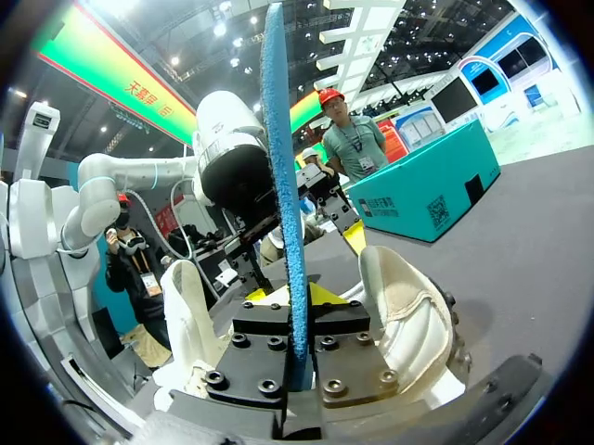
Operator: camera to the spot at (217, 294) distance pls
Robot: 72.2 in from the camera.
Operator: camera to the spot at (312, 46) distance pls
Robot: 177.4 in from the camera.
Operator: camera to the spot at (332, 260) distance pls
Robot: 19.8 in from the camera.
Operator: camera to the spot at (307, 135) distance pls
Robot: 296.2 in from the camera.
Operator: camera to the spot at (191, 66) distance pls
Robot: 138.6 in from the camera.
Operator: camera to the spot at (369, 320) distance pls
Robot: 2.8 in from the camera.
